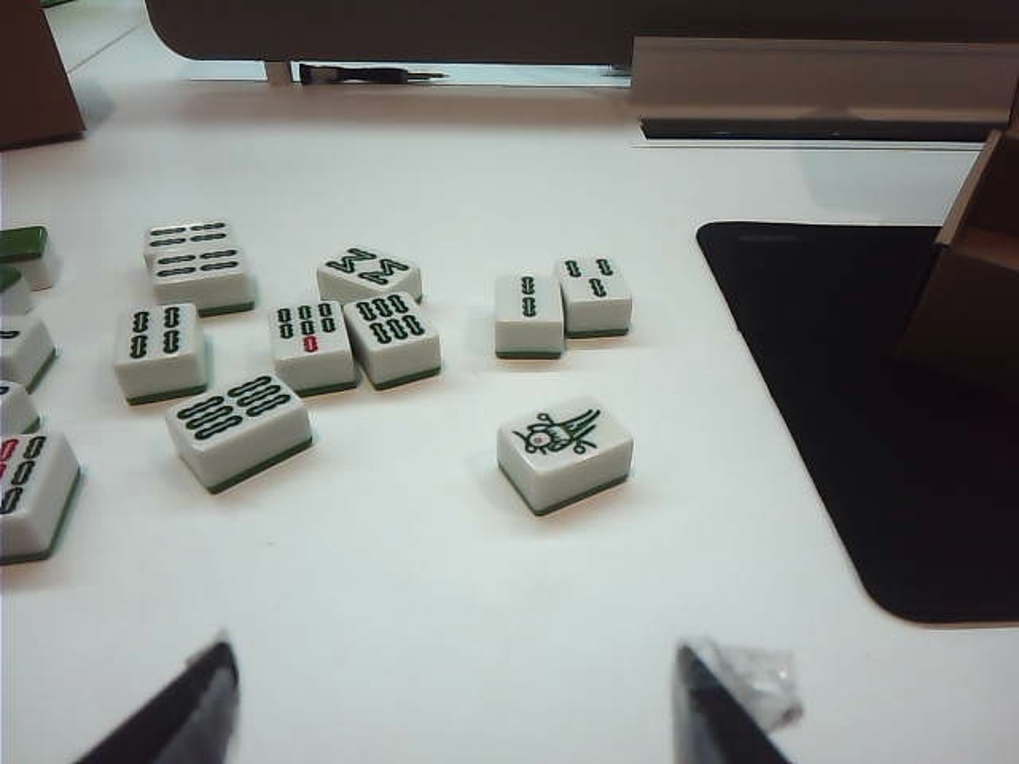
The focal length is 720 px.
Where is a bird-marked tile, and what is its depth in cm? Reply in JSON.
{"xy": [566, 454], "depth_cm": 26.6}
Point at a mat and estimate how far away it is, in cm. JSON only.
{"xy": [860, 414], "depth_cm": 31.9}
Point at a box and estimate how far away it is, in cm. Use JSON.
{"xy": [972, 271], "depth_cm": 31.0}
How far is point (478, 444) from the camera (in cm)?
30.0
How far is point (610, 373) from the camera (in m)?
0.34
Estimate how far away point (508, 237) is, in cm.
44.7
